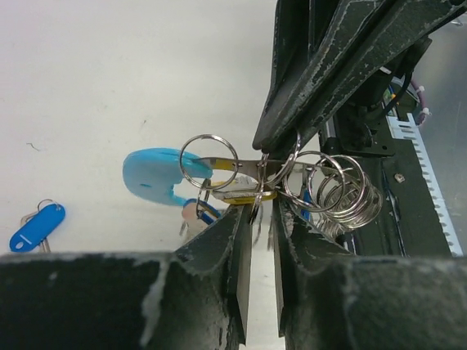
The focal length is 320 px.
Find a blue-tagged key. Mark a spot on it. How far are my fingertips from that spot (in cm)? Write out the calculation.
Where the fingertips would meet: at (261, 194), depth: about 14.9 cm
Blue-tagged key: at (50, 217), depth: about 27.5 cm
Ahead = object depth - fingertip depth = 27.5 - 14.9 = 12.6 cm
Right of the fingertips: about -18.6 cm
Down from the fingertips: about 3.7 cm
Straight-line distance = sqrt(ahead^2 + right^2 + down^2) = sqrt(12.6^2 + (-18.6)^2 + 3.7^2) = 22.8 cm
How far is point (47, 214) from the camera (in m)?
0.28
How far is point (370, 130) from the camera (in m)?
0.39
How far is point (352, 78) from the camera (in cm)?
10.2
